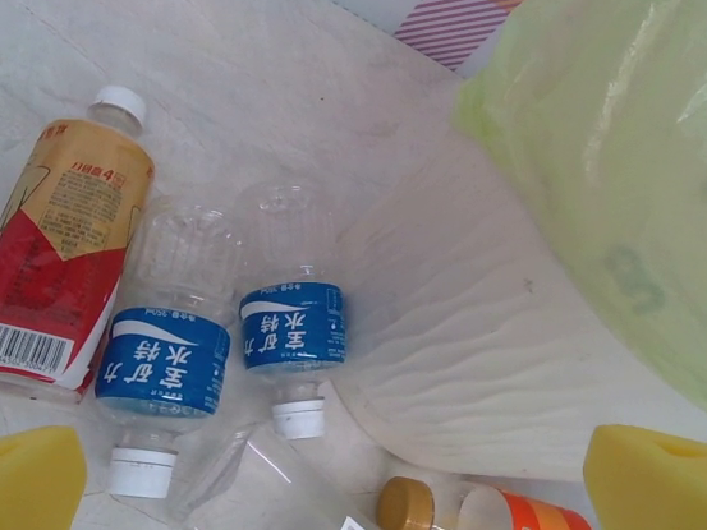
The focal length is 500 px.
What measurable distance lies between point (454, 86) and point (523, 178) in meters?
0.405

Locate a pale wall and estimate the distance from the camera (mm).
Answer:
[504, 351], 222 mm

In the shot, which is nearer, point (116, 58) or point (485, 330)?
point (485, 330)

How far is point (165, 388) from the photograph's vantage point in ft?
0.780

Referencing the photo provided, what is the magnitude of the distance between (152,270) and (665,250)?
0.230 meters

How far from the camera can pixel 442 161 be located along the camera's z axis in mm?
266

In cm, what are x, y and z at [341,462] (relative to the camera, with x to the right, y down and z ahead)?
(-0.8, 13.3, 33.7)

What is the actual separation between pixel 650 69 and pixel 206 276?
0.716ft

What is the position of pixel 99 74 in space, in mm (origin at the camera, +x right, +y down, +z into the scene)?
(-179, -134, 342)

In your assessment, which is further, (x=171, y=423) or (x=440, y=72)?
(x=440, y=72)

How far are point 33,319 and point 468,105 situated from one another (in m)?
0.227

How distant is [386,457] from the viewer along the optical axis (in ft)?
1.168

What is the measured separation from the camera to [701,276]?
0.463 feet

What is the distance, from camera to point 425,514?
307 millimetres

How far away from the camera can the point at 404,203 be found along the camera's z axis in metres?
0.295

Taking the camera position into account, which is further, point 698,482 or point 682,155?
point 682,155

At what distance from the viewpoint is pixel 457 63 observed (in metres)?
0.572

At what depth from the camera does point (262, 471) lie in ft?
1.005
